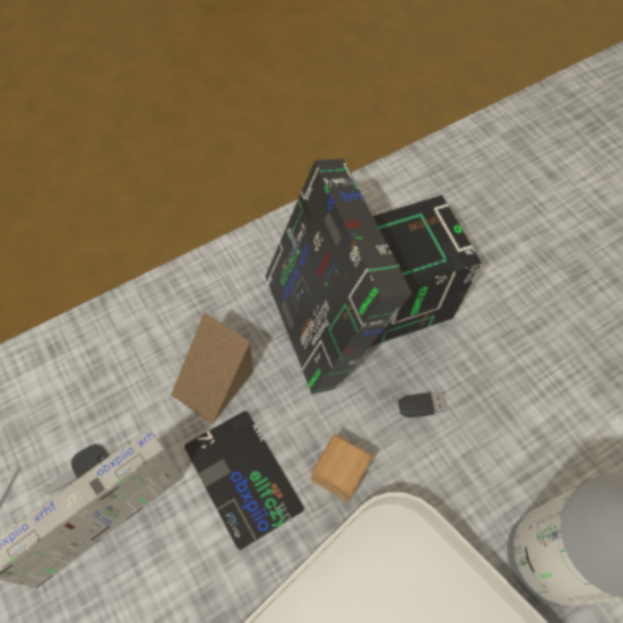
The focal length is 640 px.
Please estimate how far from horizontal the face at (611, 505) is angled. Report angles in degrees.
60

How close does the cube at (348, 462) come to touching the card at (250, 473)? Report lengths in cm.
1.3

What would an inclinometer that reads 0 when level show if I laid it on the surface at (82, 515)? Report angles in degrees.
89

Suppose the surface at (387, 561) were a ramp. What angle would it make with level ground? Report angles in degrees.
0

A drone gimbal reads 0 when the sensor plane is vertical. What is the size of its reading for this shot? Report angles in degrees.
63

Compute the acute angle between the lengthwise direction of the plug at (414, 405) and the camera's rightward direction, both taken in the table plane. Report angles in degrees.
8

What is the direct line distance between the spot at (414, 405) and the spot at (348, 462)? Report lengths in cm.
7.6

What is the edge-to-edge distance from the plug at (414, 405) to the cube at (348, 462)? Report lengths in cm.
4.6

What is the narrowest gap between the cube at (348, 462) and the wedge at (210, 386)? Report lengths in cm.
8.1

